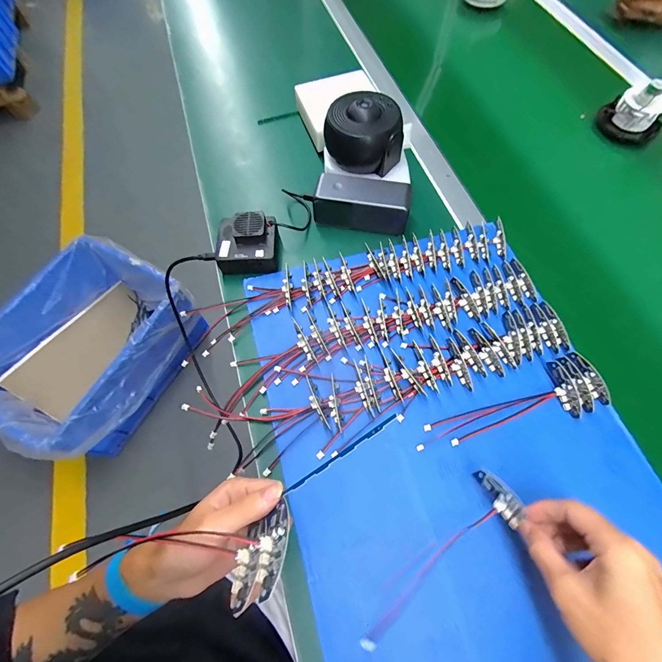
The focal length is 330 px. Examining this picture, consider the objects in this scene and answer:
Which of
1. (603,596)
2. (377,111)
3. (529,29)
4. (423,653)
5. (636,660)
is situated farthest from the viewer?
(529,29)

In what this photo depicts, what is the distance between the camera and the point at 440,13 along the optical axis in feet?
3.633

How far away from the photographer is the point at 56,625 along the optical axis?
0.274 metres

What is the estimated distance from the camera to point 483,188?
1.060 m

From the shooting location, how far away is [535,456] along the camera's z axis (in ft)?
1.168

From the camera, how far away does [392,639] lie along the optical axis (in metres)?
0.289

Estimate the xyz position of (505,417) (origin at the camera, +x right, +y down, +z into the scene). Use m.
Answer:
(0.191, 0.095, 0.365)

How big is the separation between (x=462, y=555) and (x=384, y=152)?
18.72 inches

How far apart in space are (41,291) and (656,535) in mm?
1411

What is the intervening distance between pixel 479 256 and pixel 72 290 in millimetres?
1194

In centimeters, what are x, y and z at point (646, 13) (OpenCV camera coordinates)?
(63.6, -64.0, 67.3)

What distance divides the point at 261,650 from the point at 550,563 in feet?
1.098

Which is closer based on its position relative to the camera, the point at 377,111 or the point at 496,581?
the point at 496,581

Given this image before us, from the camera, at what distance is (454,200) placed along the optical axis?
1.780ft

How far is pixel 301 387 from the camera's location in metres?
0.384

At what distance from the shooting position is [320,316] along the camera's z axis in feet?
1.386

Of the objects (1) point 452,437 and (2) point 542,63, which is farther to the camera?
(2) point 542,63

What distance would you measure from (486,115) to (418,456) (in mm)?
1021

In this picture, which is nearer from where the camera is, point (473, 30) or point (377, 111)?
point (377, 111)

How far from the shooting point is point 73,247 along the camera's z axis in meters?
1.043

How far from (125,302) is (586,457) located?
1511 mm

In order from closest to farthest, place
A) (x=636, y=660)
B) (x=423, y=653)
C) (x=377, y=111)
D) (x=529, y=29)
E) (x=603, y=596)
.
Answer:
(x=636, y=660) < (x=603, y=596) < (x=423, y=653) < (x=377, y=111) < (x=529, y=29)

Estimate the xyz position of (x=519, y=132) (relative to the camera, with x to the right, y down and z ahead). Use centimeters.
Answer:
(51.8, -54.6, 92.0)
